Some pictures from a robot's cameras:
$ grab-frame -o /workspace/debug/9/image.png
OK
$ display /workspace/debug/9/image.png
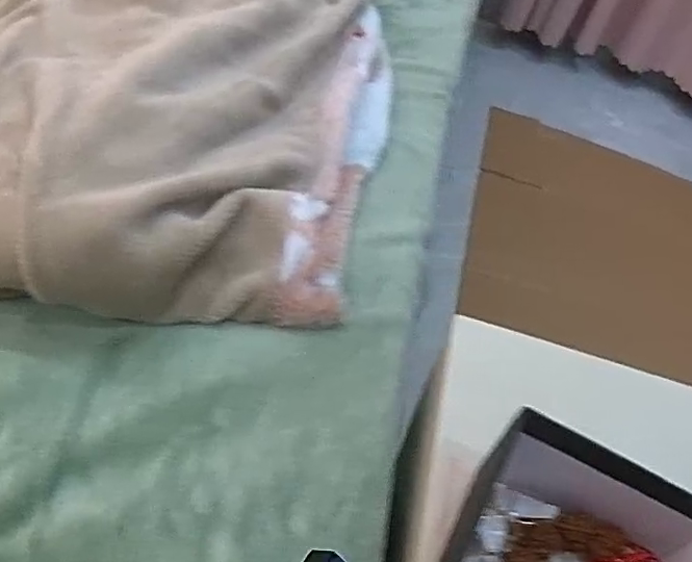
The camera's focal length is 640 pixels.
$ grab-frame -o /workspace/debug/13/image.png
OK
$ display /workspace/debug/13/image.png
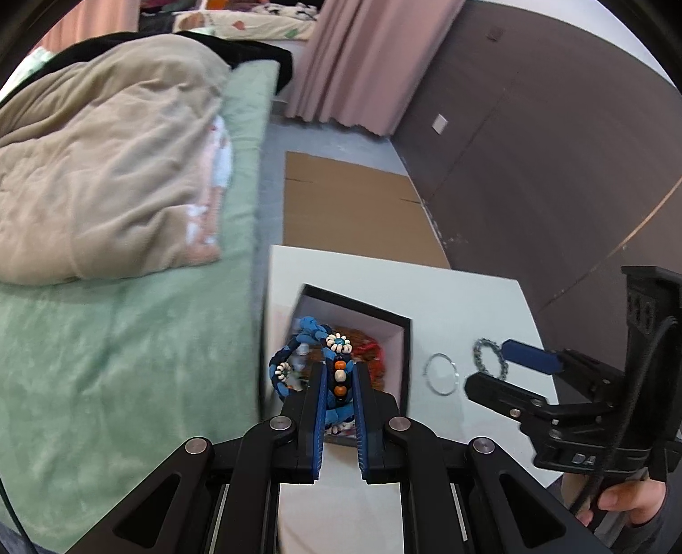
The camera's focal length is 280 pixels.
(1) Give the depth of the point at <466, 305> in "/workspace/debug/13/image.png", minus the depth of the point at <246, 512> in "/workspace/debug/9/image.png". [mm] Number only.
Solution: 106
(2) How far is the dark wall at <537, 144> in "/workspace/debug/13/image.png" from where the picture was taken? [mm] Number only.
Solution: 675
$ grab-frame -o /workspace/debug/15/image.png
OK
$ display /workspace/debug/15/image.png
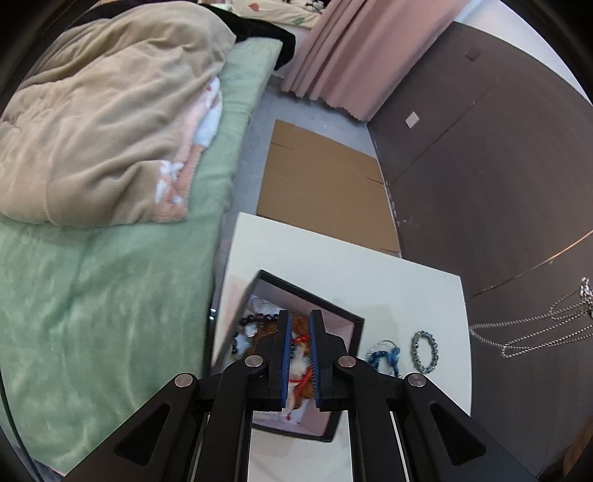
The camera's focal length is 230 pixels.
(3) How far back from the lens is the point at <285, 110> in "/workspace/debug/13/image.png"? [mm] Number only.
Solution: 1337
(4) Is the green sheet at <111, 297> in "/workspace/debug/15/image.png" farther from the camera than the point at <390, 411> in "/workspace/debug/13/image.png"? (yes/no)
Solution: Yes.
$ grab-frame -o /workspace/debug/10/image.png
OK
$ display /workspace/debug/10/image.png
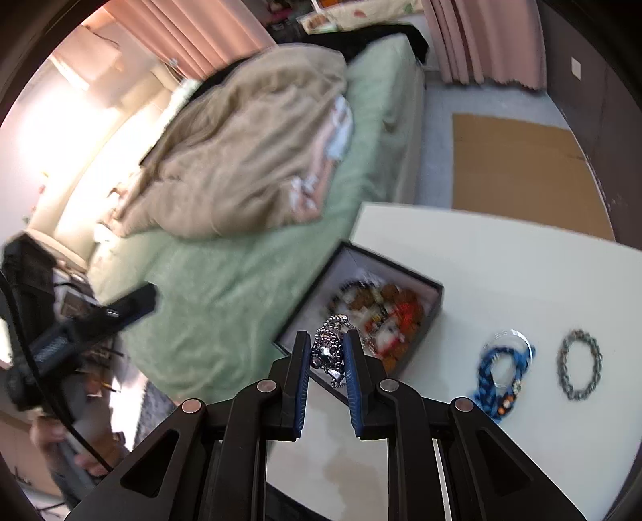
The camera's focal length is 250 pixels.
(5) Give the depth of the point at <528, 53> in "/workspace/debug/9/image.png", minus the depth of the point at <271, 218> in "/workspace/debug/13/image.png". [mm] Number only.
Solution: 594
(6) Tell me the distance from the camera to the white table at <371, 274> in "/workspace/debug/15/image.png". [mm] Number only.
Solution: 295
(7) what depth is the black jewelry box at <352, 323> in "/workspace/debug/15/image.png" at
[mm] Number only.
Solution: 195
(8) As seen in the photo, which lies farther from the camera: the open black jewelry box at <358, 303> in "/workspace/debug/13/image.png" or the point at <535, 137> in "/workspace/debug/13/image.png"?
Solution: point at <535, 137> in "/workspace/debug/13/image.png"
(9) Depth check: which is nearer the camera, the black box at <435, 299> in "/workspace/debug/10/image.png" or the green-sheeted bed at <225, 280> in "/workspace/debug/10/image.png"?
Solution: black box
